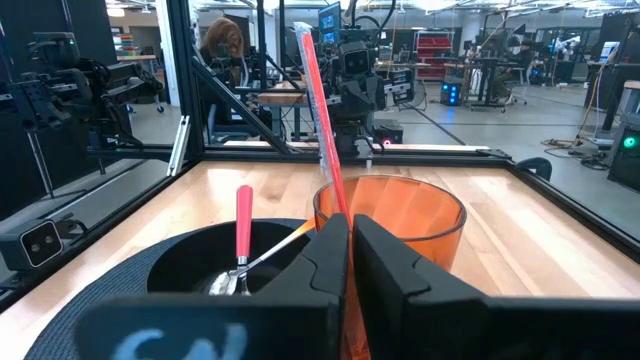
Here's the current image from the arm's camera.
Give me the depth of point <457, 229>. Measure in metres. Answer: around 0.164 metres
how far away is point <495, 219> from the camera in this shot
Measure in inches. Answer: around 21.1 inches
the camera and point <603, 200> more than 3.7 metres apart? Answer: nope
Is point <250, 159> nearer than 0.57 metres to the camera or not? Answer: nope
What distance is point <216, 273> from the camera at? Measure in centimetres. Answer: around 37.6 centimetres
